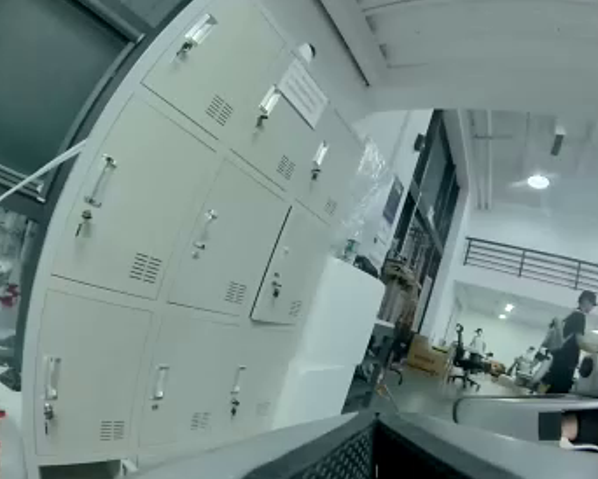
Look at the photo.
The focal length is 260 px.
[request] Range to the lockers at 191,259?
[reply] 74.7 centimetres
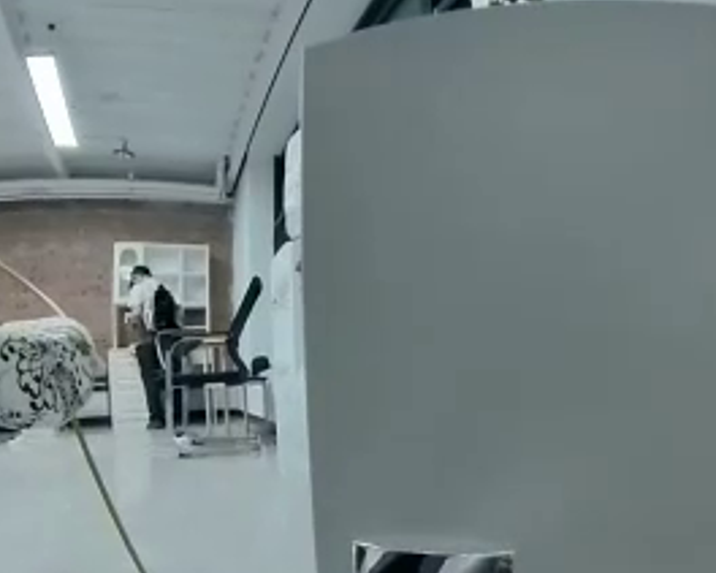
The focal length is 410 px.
[request] Range to the open locker door at 663,346?
[reply] 9.4 centimetres
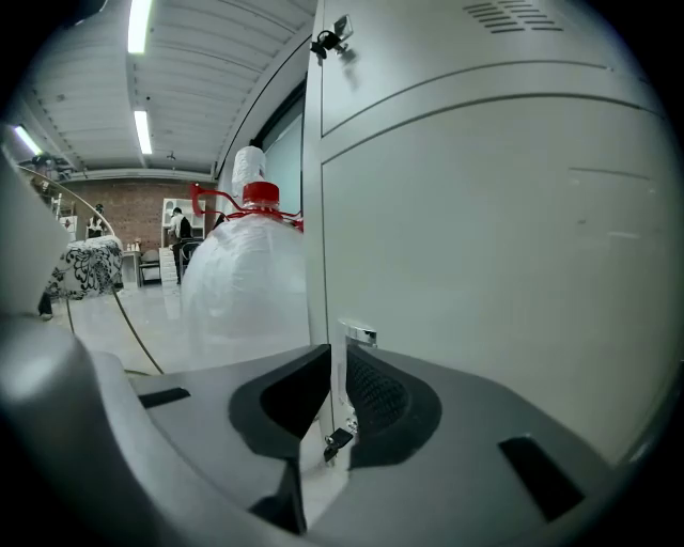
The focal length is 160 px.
[request] Range to the point at 407,125?
[reply] 8.6 centimetres
